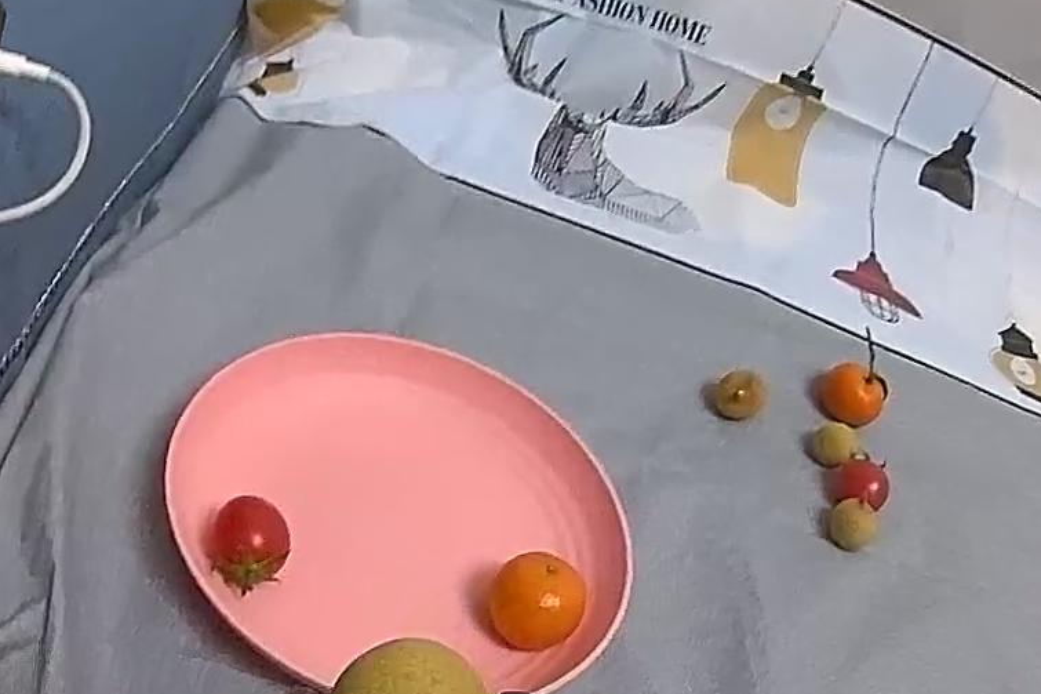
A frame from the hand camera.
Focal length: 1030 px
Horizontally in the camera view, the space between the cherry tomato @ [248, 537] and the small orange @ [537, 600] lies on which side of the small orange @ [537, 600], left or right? Left.
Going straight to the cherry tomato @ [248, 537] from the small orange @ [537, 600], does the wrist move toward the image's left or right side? Left.
